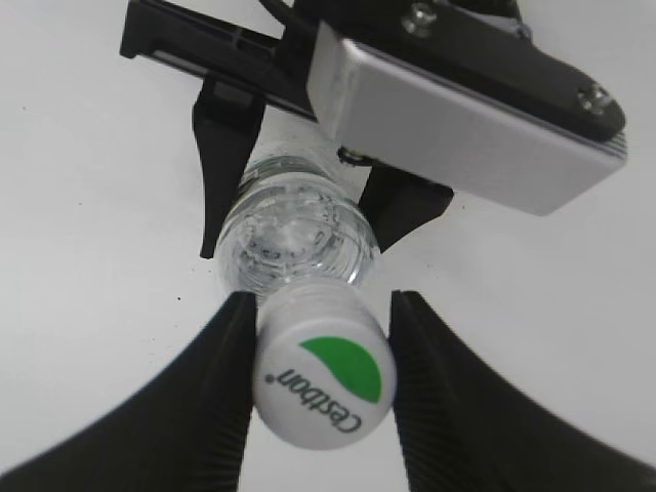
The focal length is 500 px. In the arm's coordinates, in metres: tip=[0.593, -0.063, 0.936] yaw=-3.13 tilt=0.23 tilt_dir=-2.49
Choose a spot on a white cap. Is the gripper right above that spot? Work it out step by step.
White cap: pixel (324, 376)
Going straight down, the gripper lands at: (325, 333)
Offset right in the picture ≈ -0.004 m
Offset up in the picture ≈ 0.002 m
Picture right, in the arm's axes = (cos(yaw), sin(yaw)) = (cos(-3.13), sin(-3.13)) = (-1.000, -0.012)
Picture up, in the arm's axes = (-sin(yaw), cos(yaw)) = (0.012, -1.000)
Move = offset right × picture right + offset up × picture up = -0.004 × (-1.000, -0.012) + 0.002 × (0.012, -1.000) = (0.004, -0.002) m
Target = tip + move = (0.593, -0.063) + (0.004, -0.002) = (0.597, -0.065) m
Length of the move = √(0.004² + (-0.002)²) = 0.004 m
Lined up (within 0.02 m)? 0.004 < 0.02, so yes
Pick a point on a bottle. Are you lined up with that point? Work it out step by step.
Bottle: pixel (283, 241)
Going straight down, the gripper lands at: (325, 333)
Offset right in the picture ≈ -0.004 m
Offset up in the picture ≈ 0.008 m
Picture right, in the arm's axes = (cos(yaw), sin(yaw)) = (cos(-3.13), sin(-3.13)) = (-1.000, -0.012)
Picture up, in the arm's axes = (-sin(yaw), cos(yaw)) = (0.012, -1.000)
Move = offset right × picture right + offset up × picture up = -0.004 × (-1.000, -0.012) + 0.008 × (0.012, -1.000) = (0.004, -0.008) m
Target = tip + move = (0.593, -0.063) + (0.004, -0.008) = (0.597, -0.071) m
Length of the move = √(0.004² + (-0.008)²) = 0.009 m
Lined up (within 0.02 m)? 0.009 < 0.02, so yes
